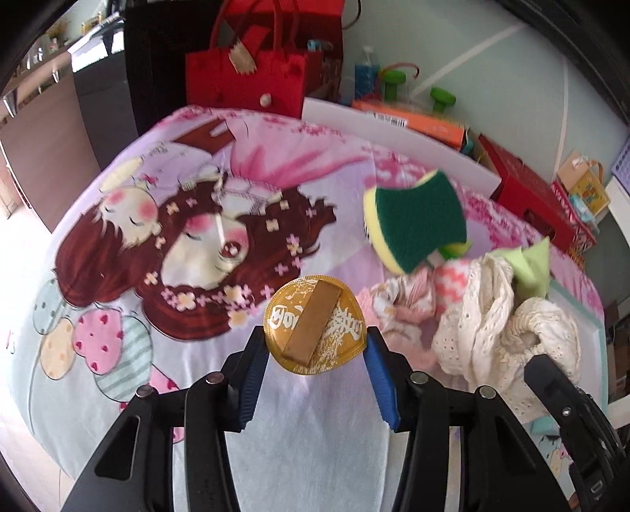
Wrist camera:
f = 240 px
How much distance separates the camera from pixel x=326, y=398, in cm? 15.7 cm
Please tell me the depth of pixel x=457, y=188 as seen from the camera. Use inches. 13.6 in
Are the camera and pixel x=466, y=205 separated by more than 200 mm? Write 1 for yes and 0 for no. 1
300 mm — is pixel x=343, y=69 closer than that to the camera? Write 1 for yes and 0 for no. 0
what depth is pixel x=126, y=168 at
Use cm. 22.2 cm
